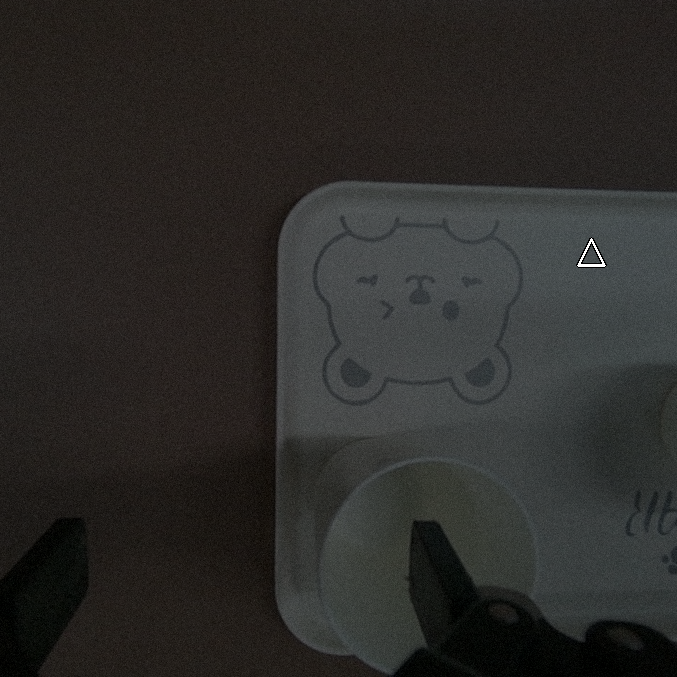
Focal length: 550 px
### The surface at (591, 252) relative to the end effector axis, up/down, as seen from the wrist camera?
up by 9.8 centimeters

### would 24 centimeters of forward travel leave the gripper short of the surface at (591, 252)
no

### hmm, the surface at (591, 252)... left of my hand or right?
right

